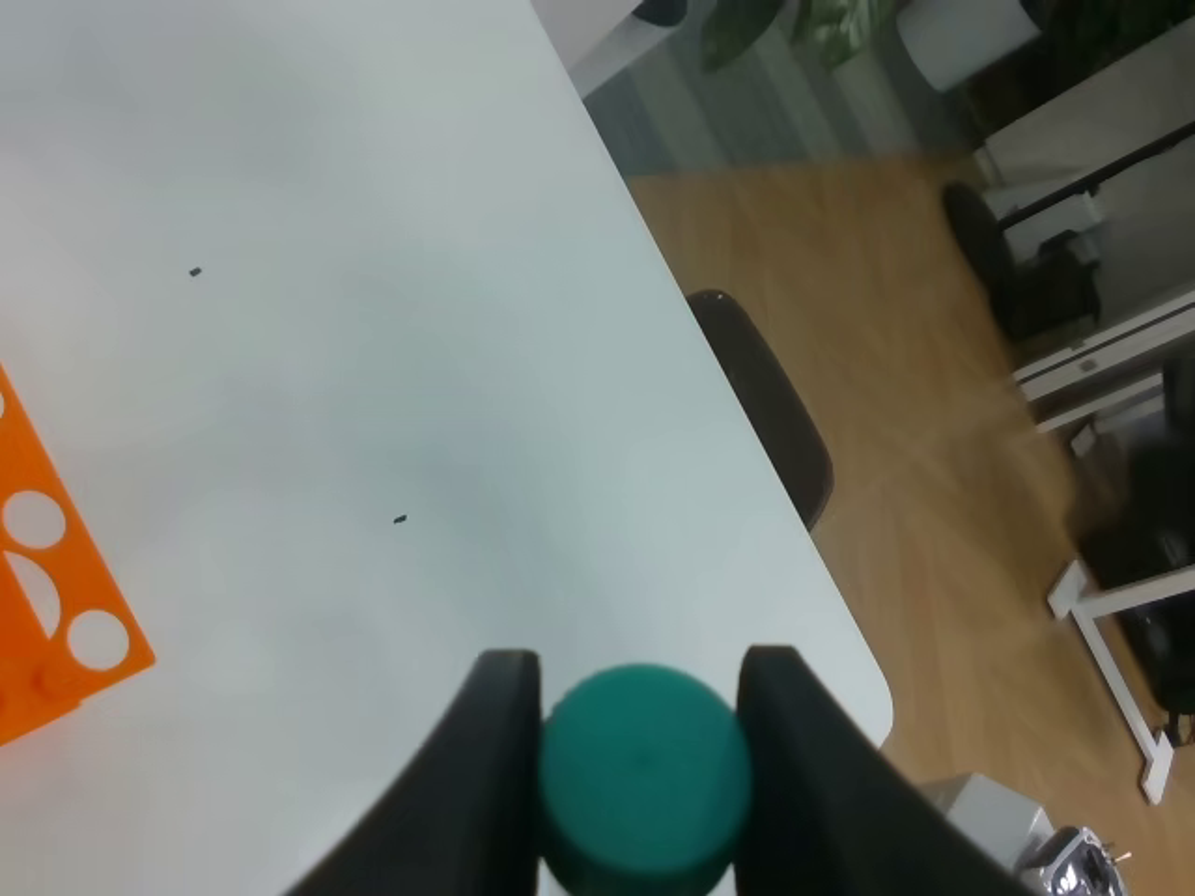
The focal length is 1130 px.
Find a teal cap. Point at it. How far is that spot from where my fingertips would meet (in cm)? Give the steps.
Where the fingertips would meet: pixel (639, 730), depth ~ 12.4 cm
Teal cap: pixel (645, 764), depth ~ 10.5 cm
Forward = object depth - fingertip depth = 10.5 - 12.4 = -1.9 cm
Right of the fingertips ~ 0.0 cm
Down from the fingertips ~ -0.2 cm
Total distance = sqrt(forward**2 + right**2 + down**2) = sqrt((-1.9)**2 + 0.0**2 + (-0.2)**2) = 1.9 cm
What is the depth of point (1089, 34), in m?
4.049
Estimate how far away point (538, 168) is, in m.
0.599
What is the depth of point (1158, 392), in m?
3.621
